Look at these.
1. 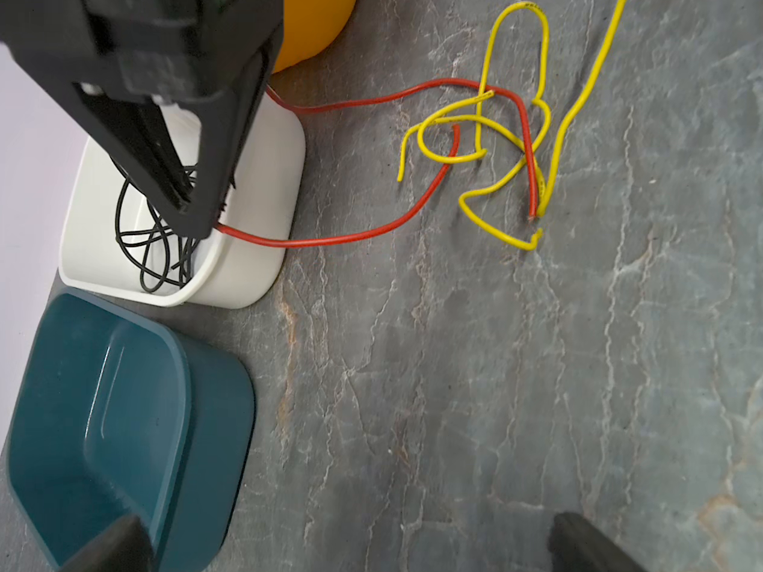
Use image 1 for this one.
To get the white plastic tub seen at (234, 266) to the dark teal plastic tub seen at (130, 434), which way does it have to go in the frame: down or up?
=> down
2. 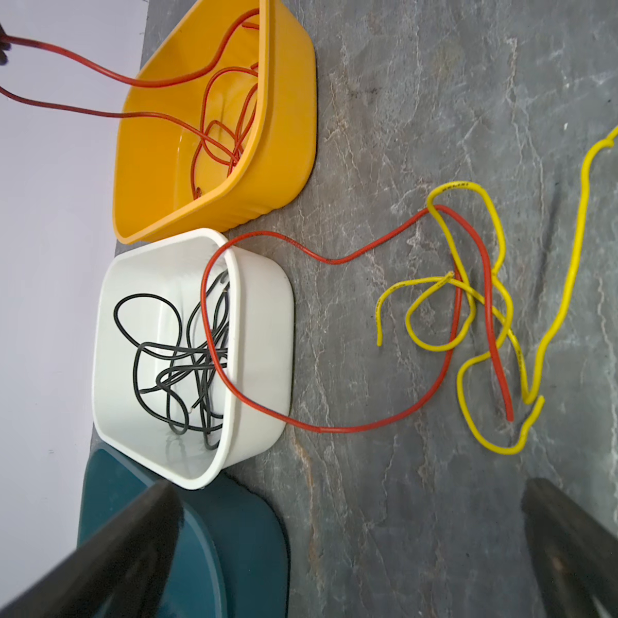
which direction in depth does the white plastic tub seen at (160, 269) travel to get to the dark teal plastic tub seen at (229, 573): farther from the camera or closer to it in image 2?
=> closer
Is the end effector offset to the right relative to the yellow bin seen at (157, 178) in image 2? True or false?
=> true
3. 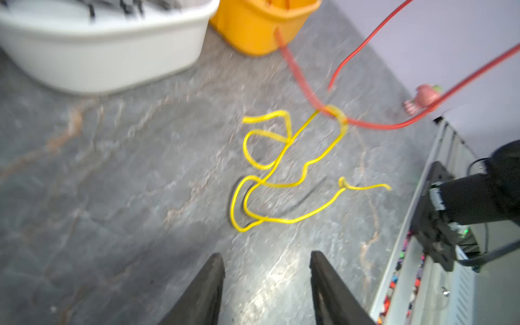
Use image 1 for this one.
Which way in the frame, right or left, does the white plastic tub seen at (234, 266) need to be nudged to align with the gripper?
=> right
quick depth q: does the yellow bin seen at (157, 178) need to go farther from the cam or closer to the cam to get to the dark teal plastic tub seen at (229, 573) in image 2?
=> closer
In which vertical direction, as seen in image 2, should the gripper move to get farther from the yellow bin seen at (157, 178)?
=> down
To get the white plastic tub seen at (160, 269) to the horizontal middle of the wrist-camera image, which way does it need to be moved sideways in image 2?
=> right
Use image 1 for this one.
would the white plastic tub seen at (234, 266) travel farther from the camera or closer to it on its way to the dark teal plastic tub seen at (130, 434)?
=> farther
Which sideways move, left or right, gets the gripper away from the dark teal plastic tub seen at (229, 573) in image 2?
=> right
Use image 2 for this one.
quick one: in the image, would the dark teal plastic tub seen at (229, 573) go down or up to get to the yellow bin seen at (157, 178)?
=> up
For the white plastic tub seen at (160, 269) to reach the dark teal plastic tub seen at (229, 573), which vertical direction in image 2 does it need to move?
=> down
